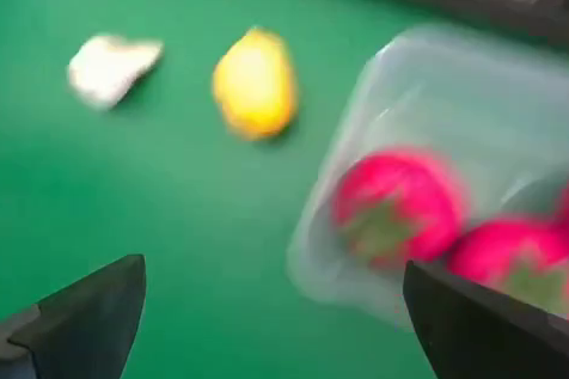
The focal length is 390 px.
Move the end effector until it points at the yellow fruit at (254, 77) — how far in each direction, sideways and vertical in inches? Answer: Left by 0.1 inches / up by 1.8 inches
What lateral correction lines the TCP up with the red fruit at (397, 203) in inches? Answer: Right by 2.7 inches
What's the along-axis gap between the gripper tips and the yellow fruit at (254, 77) in inches? Answer: 6.6 inches
Tell me the distance from the viewpoint to the red fruit at (397, 203). Answer in inches. Answer: 7.9 inches
